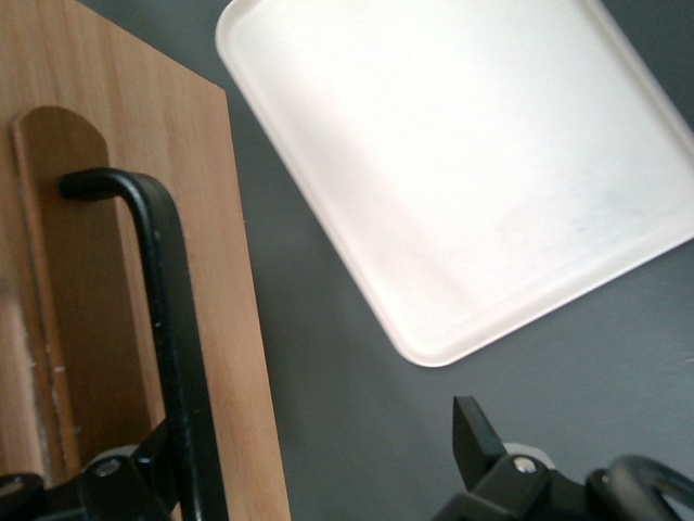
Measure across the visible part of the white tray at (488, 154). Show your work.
Real span ≈ 28.0 cm
Edges: (312, 209), (615, 27)
Apparent span = sqrt((615 - 312)^2 + (209 - 27)^2) = 353 px
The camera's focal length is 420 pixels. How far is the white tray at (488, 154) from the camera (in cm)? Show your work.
Distance from the camera = focal length * real span / apparent span = 420 * 28.0 / 353 = 33.3 cm
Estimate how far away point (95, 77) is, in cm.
15.5
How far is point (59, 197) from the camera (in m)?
0.13
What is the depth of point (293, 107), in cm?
38.8
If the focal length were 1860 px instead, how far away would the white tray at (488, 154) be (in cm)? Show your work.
Distance from the camera = focal length * real span / apparent span = 1860 * 28.0 / 353 = 147.5 cm
